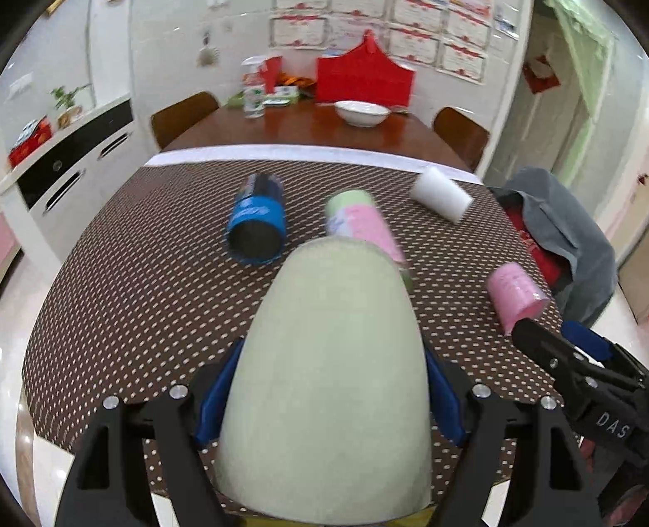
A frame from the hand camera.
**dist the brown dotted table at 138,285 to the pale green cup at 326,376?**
roughly 30.2 cm

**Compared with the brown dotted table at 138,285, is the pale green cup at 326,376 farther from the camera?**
no

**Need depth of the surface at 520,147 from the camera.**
roughly 159.6 cm

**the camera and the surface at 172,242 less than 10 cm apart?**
no

